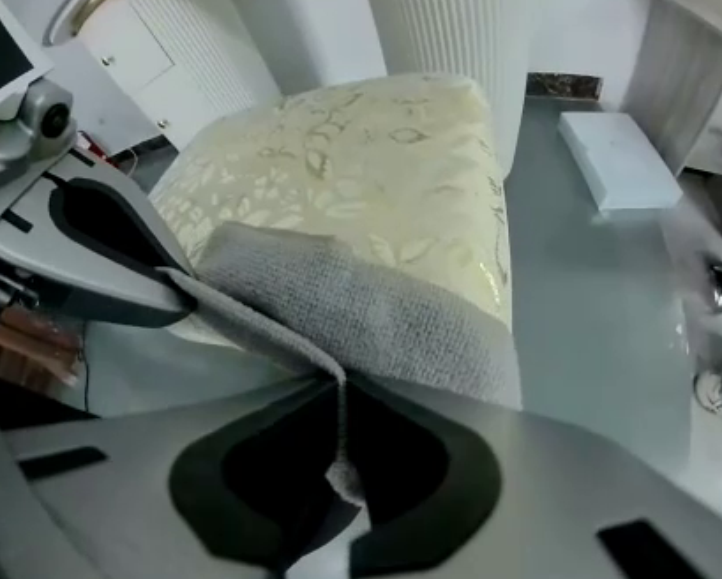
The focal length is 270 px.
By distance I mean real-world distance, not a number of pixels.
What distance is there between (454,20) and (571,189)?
0.529 metres

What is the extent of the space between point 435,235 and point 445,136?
7.0 cm

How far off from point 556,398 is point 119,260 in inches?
24.88

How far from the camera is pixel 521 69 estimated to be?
333 mm

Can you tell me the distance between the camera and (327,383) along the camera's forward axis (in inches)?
4.13

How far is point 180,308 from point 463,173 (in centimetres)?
17.1

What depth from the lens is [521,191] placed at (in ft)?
1.980

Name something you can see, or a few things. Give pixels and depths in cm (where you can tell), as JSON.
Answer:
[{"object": "cloth", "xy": [373, 285], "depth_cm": 12.3}, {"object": "low white box", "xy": [622, 165]}]

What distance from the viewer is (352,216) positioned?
0.466 ft

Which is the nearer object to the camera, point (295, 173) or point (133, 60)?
point (295, 173)

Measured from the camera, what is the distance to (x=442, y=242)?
13.1 cm

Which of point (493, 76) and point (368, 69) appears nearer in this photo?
point (493, 76)

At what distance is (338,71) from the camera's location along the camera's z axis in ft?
2.526

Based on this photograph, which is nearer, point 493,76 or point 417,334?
point 417,334

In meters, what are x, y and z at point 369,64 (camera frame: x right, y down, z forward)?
(0.045, -0.780, 0.730)

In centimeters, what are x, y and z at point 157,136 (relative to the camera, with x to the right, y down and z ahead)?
(-128.0, -91.7, 121.9)

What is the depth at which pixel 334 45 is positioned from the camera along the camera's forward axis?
26.43 inches

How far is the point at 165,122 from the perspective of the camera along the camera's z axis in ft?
1.736
